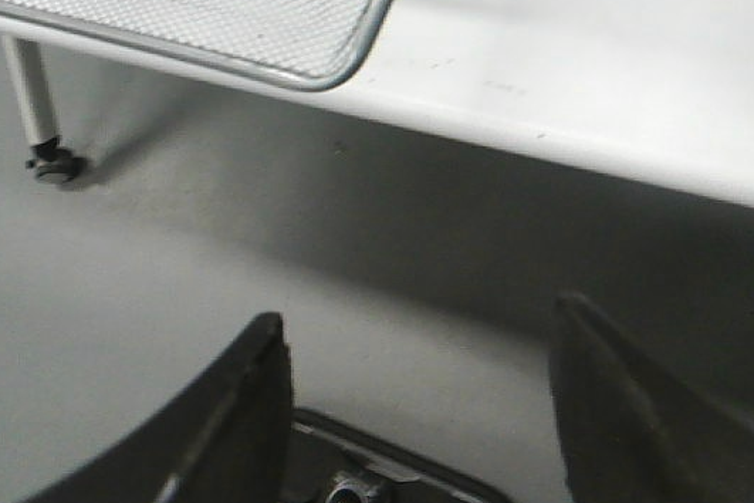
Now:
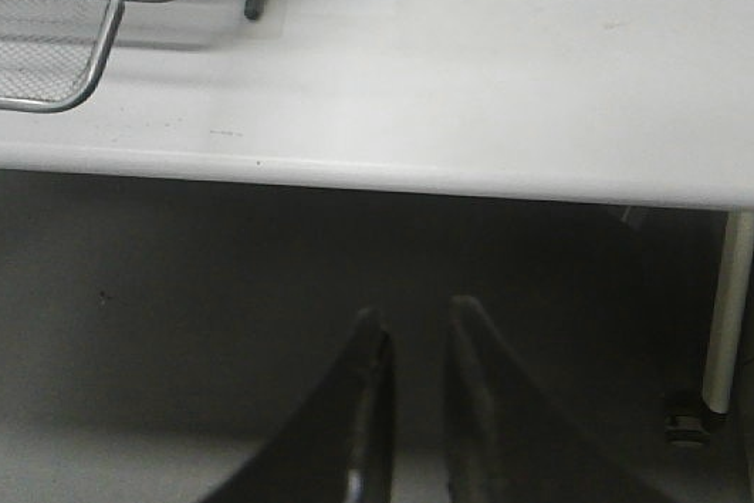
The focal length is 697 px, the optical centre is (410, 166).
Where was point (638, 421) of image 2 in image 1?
out of view
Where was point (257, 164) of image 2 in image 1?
[543, 136]
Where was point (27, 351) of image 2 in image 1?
[268, 187]
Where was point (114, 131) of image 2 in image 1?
[371, 64]
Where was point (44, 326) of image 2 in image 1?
[283, 166]
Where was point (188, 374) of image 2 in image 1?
[407, 239]
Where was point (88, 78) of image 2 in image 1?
[353, 48]
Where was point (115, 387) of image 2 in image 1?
[341, 237]
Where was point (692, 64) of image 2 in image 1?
out of view
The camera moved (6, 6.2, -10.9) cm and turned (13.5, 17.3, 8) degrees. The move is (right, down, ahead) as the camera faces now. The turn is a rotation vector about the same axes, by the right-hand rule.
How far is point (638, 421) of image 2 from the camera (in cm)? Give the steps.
Match in image 1: out of view, so can't triangulate
Estimated depth ~ 104.6 cm
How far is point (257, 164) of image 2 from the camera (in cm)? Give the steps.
Match in image 1: (543, 136)
Lens distortion: small
With the camera's turn undone = (543, 136) rotated by (-13.5, -17.3, -8) degrees = (337, 298)
Parallax in y = 298 - 164 = 134 px
Pixels from centre = 298 - 166 = 132 px
Depth = (focal length * move down - pixels from centre * move ahead) / parallax = (697 * 6.2 - 132 * (-10.9)) / 134 = (4321.4 - (-1438.8)) / 134 = 5760.2 / 134 = 43.0 cm
